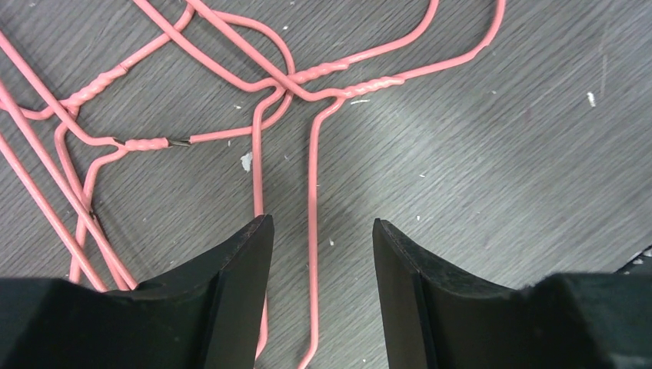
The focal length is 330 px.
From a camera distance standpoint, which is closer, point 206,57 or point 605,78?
point 206,57

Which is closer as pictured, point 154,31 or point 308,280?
point 154,31

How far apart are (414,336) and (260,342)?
14.0 centimetres

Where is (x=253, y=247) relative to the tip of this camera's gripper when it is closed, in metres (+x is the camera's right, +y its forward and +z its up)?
(-0.021, -0.041, -0.002)

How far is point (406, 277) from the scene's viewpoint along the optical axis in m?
0.084

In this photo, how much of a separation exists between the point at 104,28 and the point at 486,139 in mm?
199

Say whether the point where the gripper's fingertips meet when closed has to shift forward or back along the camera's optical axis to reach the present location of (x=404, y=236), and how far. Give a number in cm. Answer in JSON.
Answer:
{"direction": "back", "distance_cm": 3.4}

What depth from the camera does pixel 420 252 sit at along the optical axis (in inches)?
3.96

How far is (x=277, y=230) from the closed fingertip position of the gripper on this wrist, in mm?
40

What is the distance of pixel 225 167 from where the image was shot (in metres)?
0.173

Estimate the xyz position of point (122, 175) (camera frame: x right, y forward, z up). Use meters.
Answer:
(-0.105, 0.170, 0.006)

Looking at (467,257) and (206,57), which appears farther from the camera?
(467,257)

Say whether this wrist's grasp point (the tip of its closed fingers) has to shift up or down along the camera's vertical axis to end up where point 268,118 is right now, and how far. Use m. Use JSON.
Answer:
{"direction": "up", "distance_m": 0.051}

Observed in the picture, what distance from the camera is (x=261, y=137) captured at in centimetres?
17.1

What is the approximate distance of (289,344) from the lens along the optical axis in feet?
0.643

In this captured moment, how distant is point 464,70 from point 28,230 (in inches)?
9.55

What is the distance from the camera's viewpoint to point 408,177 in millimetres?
180

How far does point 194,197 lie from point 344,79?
0.099 metres

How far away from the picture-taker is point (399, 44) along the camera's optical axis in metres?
0.162

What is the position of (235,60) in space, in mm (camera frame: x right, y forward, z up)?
(-44, 162, 62)

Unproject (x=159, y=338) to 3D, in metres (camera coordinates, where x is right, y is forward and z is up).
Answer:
(-0.027, 0.054, -0.025)

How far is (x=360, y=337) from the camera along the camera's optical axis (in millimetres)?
198

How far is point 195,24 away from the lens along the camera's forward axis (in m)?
0.158

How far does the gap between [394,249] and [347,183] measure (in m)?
0.081

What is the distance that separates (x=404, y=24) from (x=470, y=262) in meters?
0.135
